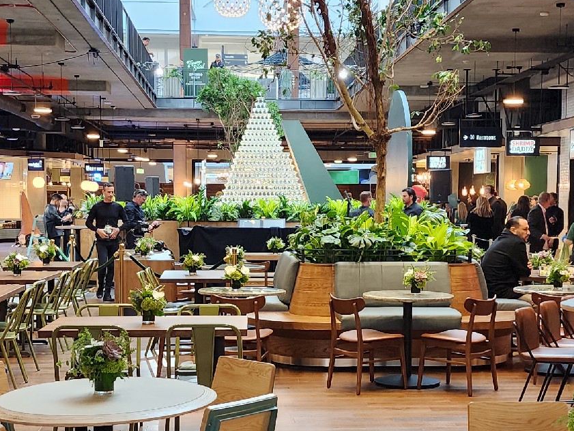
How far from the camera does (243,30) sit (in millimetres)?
41199

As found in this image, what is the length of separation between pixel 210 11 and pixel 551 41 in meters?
25.9

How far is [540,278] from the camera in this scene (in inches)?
418

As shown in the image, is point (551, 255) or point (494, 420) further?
point (551, 255)

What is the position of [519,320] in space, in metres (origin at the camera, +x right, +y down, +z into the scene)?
(1.63, 0.74, 6.74)

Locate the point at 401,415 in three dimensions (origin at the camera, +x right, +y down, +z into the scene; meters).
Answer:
(0.88, 1.54, 7.35)

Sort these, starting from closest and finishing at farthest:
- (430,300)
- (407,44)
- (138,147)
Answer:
(430,300) < (407,44) < (138,147)

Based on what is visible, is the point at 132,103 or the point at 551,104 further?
the point at 132,103

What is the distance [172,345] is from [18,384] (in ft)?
4.31

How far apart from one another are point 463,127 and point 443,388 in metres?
15.4

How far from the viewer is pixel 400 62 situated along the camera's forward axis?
19.3 meters

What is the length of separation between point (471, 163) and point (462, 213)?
995 cm

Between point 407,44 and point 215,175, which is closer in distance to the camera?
point 407,44

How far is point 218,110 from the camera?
2552cm

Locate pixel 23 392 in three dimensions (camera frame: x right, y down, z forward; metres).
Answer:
(-1.18, 0.79, 4.30)

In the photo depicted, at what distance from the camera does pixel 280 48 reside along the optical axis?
13.7 meters

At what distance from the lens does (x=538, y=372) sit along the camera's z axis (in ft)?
30.2

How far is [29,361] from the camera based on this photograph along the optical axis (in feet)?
30.9

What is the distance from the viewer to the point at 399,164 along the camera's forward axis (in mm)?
20964

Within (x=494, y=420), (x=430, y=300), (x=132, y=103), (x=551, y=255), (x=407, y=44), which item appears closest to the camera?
(x=494, y=420)

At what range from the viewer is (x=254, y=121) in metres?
14.9

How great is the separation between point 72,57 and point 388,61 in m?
10.5

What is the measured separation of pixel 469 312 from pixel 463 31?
9517 millimetres
